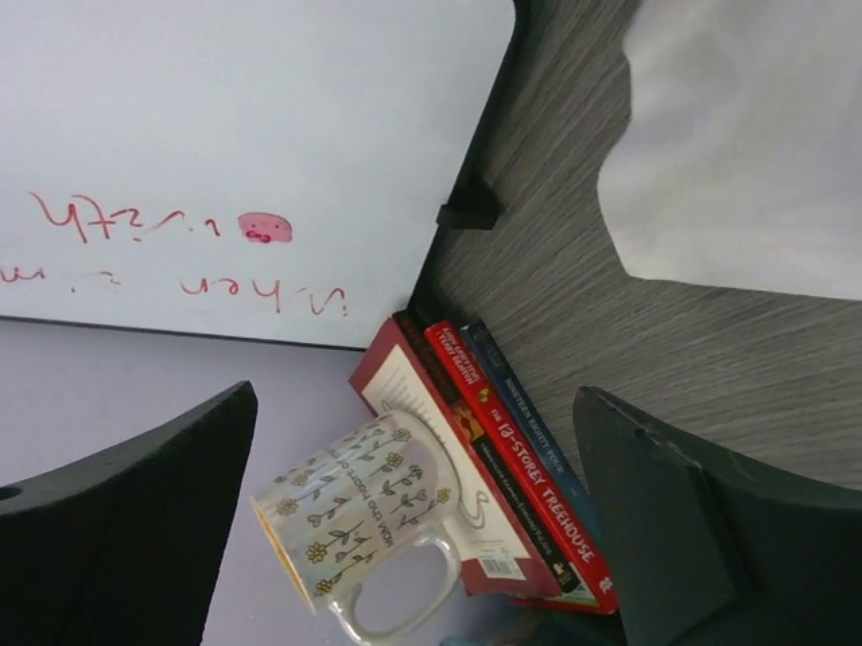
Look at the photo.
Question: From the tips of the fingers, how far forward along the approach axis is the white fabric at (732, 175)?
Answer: 66 millimeters.

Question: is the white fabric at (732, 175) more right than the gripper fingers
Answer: Yes.

